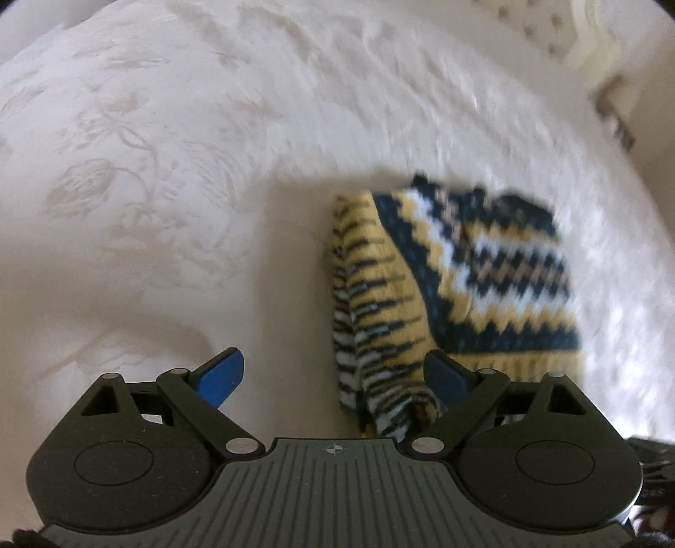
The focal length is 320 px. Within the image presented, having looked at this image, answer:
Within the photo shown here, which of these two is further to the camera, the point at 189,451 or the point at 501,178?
the point at 501,178

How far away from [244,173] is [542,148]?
1.667ft

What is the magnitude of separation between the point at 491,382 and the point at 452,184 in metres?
0.238

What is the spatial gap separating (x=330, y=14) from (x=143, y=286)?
0.548 metres

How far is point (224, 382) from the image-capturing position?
11.2 cm

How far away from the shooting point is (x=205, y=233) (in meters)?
0.178

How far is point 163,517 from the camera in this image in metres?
0.037

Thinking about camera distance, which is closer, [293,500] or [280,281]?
[293,500]

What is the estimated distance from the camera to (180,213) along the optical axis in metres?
0.177

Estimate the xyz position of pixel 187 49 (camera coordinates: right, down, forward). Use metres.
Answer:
(-0.165, -0.262, 0.250)

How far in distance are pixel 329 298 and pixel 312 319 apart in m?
0.018

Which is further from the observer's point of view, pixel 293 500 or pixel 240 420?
pixel 240 420

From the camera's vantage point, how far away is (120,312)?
142 millimetres

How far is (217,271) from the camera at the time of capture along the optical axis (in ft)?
0.565

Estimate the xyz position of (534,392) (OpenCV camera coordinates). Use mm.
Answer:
(61, 34, 78)

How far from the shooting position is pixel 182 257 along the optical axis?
0.167 m

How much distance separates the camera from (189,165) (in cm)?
19.2

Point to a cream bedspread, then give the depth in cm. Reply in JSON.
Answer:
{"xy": [177, 177], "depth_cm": 18.5}
